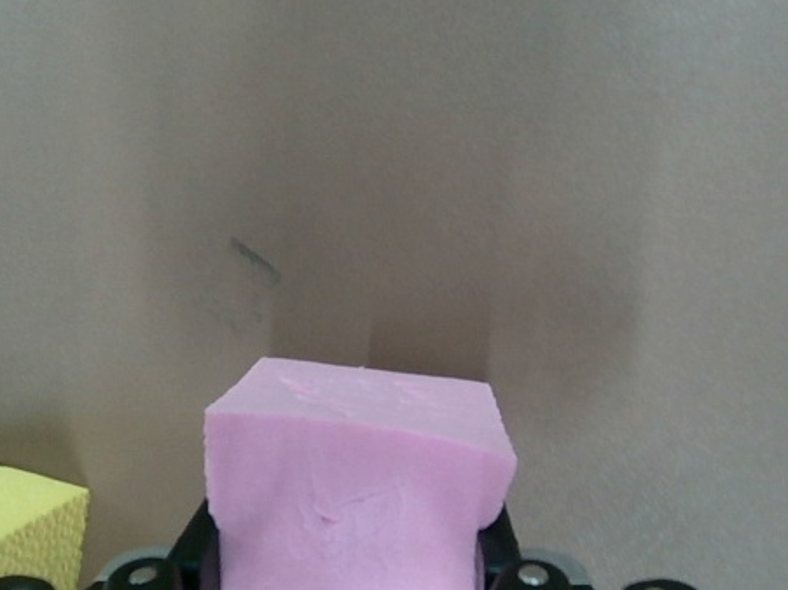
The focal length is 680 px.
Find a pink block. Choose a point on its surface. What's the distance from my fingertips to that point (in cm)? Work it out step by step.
Where the fingertips would meet: at (356, 540), depth ≈ 16.4 cm
Pink block: at (355, 479), depth ≈ 12.9 cm
Forward = object depth - fingertip depth = 12.9 - 16.4 = -3.5 cm
Right of the fingertips ≈ 0.2 cm
Down from the fingertips ≈ -2.5 cm
Straight-line distance = sqrt(forward^2 + right^2 + down^2) = sqrt((-3.5)^2 + 0.2^2 + (-2.5)^2) = 4.3 cm
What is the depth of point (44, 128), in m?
0.222
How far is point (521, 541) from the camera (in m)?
0.194
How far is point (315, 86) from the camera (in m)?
0.202
